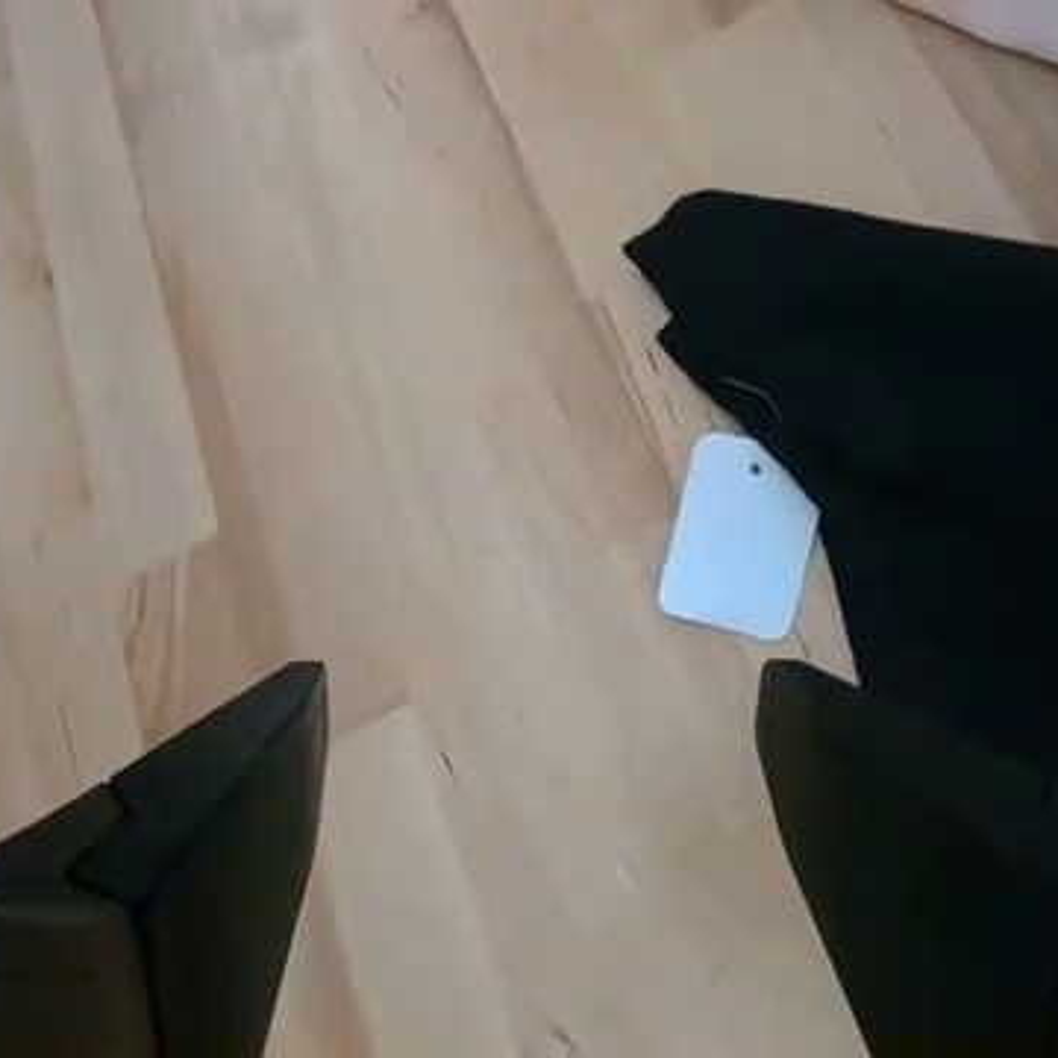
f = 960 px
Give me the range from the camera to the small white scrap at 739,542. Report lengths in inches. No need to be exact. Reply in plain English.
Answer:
From the viewpoint of this photo, the small white scrap at 739,542 is 10 in away.
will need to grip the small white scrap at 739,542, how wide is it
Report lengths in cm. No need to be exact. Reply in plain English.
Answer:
Width-wise, the small white scrap at 739,542 comes in at 4 cm.
